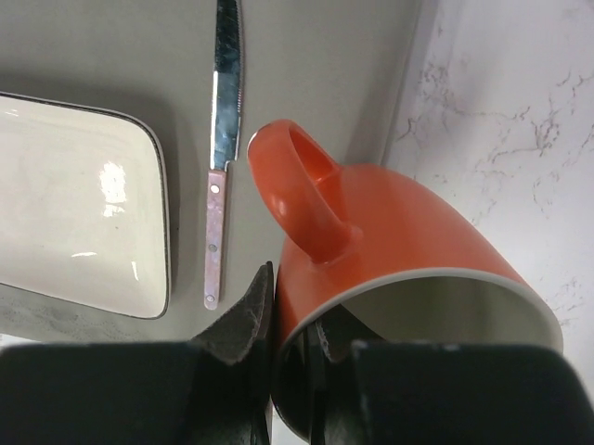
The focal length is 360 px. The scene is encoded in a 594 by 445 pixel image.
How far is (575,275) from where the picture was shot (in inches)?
8.89

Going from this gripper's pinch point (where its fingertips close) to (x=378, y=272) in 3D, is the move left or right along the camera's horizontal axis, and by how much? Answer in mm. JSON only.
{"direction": "right", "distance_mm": 21}

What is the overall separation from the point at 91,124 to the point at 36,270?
0.486 ft

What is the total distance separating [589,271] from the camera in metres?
0.223

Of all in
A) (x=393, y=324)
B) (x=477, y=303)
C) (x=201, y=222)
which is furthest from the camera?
(x=201, y=222)

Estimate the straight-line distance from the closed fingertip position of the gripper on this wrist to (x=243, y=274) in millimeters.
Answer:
125

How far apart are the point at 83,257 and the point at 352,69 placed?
0.240 m

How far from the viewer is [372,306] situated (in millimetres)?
153

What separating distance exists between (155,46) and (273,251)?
0.145m

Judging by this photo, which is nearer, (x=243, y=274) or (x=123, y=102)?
(x=123, y=102)

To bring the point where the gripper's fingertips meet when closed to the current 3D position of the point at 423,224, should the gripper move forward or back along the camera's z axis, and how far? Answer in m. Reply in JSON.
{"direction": "back", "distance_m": 0.047}

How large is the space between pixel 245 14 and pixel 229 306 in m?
0.202

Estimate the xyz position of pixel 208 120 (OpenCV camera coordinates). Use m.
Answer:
(-0.053, -0.062, 0.220)

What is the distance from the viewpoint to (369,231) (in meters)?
0.100

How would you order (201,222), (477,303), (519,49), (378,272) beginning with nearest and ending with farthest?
1. (378,272)
2. (477,303)
3. (519,49)
4. (201,222)

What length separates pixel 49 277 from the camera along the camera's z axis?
0.284 metres

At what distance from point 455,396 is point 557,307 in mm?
266

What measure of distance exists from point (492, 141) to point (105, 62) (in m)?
0.231

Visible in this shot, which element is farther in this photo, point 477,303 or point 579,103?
point 579,103

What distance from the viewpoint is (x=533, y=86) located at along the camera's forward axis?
0.605 feet

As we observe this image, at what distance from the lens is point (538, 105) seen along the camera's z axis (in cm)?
18.8

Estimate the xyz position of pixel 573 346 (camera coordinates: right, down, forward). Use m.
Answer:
(0.193, 0.086, 0.249)

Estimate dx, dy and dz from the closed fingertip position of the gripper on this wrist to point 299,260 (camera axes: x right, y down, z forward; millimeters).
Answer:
(3, -10, -40)

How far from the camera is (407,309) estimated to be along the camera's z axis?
0.489 feet

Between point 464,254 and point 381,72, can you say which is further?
point 381,72

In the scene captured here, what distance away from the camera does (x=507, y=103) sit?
0.190 m

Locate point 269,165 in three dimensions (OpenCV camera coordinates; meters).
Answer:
(-0.006, -0.014, 0.090)
